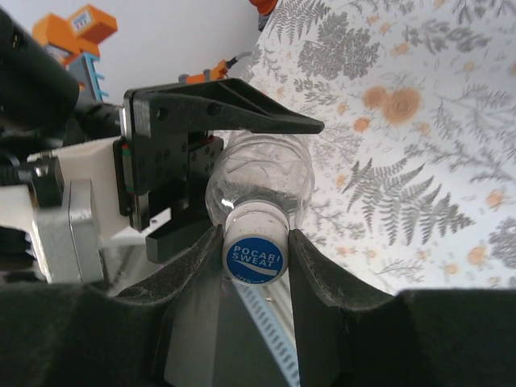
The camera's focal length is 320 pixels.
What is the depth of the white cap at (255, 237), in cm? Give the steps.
Physical span ≈ 3.8 cm
Edges: (255, 201), (255, 284)
Span in the image = 284 - 201 = 83 px
Depth = focal length · physical span / span in the image = 320 · 3.8 / 83 = 14.7 cm
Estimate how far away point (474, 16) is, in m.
0.348
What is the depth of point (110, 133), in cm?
22.6
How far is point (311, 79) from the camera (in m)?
0.516
